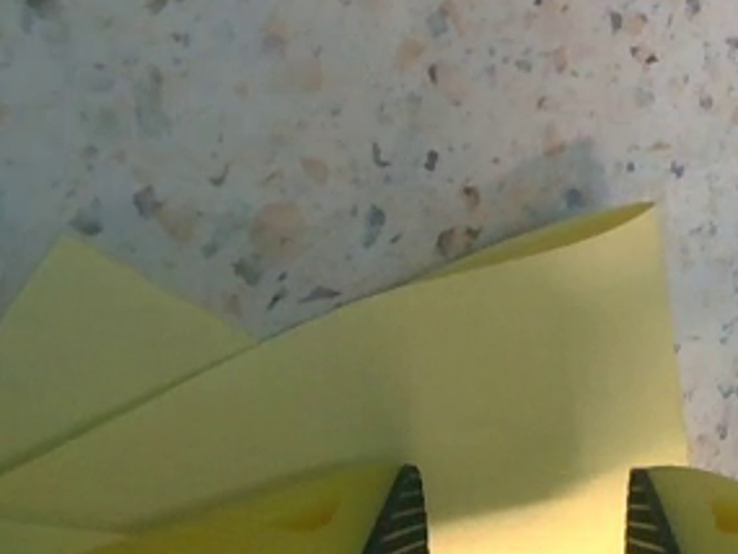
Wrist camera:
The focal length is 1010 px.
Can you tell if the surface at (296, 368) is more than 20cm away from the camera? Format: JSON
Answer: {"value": false}
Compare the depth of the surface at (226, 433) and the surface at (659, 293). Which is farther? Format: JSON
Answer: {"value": "surface at (659, 293)"}
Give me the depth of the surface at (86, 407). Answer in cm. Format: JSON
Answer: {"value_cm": 8.1}
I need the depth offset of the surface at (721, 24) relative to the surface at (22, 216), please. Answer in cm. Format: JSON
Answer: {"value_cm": 3.0}
